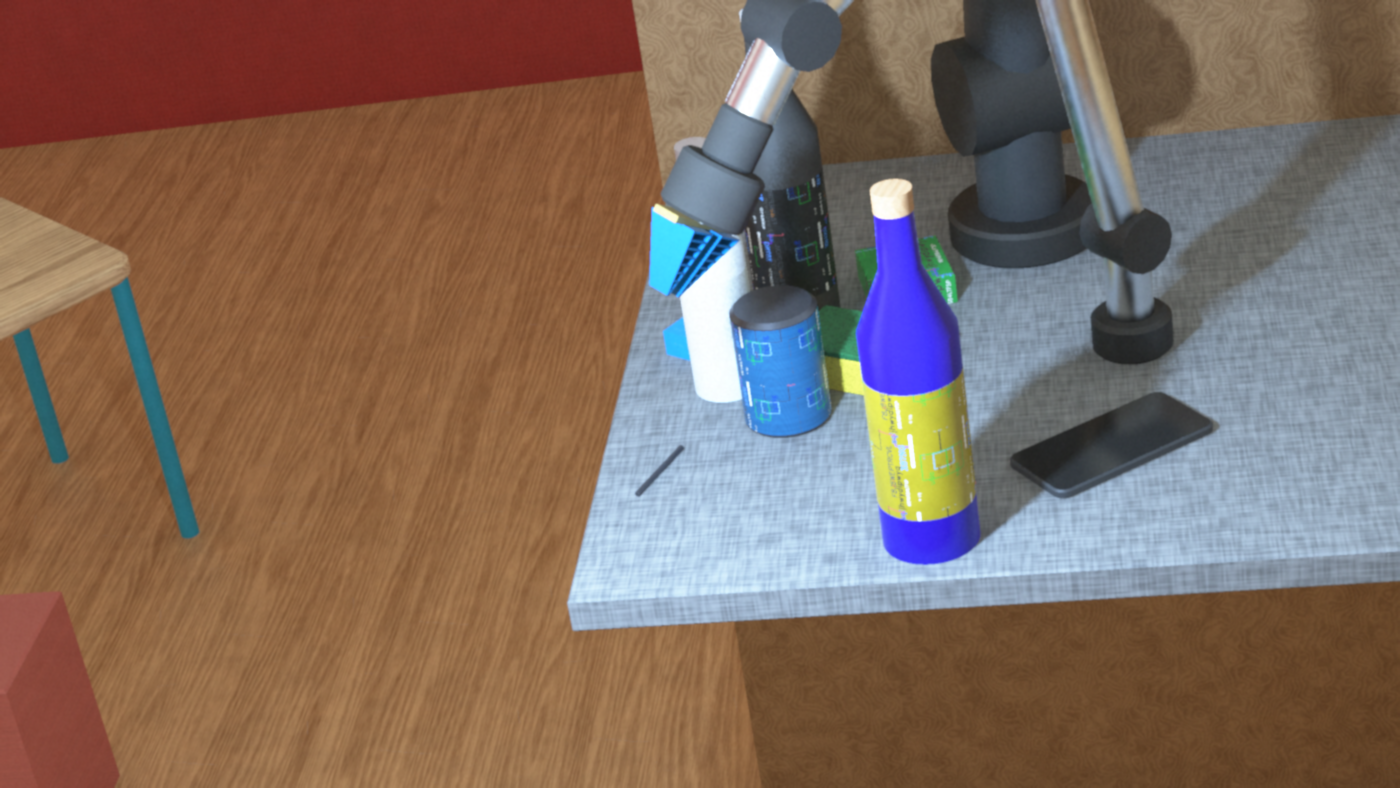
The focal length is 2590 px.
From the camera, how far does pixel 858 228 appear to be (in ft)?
8.171

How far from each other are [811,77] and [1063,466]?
670 millimetres

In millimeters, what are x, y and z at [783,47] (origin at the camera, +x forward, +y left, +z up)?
(1870, -60, 250)

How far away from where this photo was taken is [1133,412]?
6.921ft

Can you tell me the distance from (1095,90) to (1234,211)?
39.8 cm

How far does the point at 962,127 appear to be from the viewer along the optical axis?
2337 mm

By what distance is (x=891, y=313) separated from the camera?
1.883 m

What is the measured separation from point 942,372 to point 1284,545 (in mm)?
290

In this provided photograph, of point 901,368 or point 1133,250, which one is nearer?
point 901,368

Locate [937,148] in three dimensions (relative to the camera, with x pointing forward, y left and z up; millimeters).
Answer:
(2606, -239, 247)

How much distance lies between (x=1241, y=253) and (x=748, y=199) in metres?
0.626

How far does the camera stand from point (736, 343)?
214.3 cm

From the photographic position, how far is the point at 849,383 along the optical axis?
221.1cm

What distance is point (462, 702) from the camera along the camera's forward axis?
3.394 m

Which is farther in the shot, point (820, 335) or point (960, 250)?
point (960, 250)

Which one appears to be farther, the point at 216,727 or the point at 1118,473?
the point at 216,727

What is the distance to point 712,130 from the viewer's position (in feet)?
6.264
